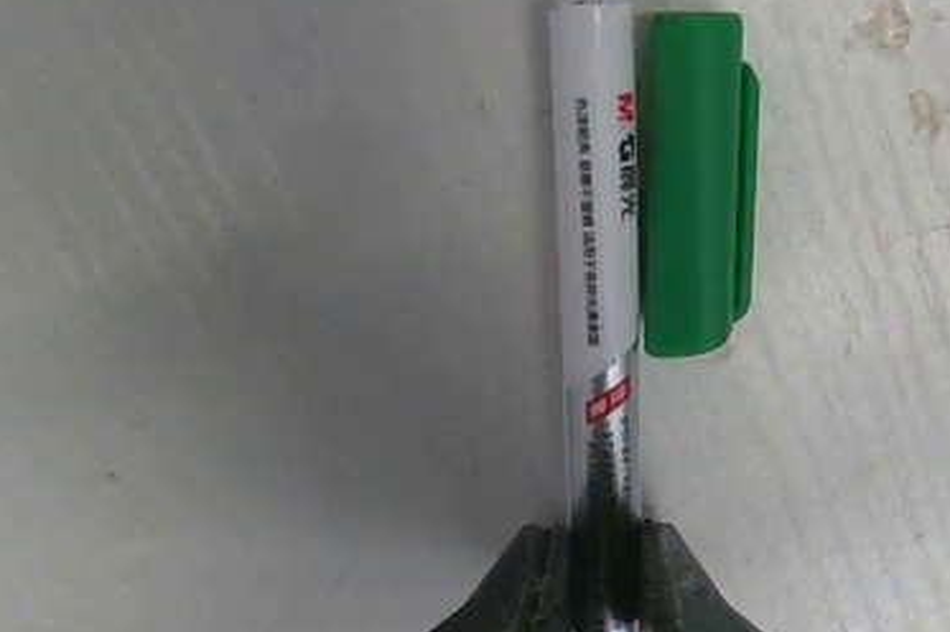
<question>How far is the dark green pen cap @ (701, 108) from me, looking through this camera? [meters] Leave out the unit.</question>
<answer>0.118</answer>
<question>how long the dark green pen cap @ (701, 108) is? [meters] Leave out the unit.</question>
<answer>0.041</answer>
